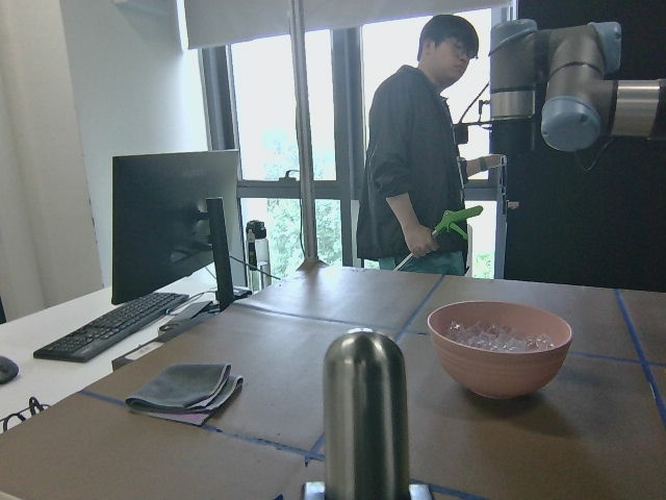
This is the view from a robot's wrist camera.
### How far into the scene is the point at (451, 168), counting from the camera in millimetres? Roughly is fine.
1646

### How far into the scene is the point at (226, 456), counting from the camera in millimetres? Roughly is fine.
569

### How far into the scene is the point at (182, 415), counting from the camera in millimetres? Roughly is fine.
650

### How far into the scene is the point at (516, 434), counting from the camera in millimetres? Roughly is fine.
601

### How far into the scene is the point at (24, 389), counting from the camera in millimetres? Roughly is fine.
897

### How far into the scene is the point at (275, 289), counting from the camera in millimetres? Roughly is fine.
1147

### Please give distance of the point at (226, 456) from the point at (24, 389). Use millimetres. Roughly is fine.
556

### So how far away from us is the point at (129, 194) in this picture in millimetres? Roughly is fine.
1001

